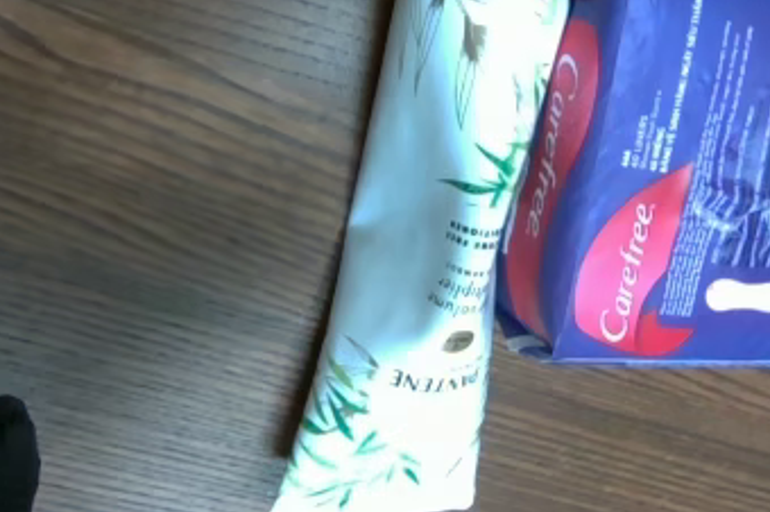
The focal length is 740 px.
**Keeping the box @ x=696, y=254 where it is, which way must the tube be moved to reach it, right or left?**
right

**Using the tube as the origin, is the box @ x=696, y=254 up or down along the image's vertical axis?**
up

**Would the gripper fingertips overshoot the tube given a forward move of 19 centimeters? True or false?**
true

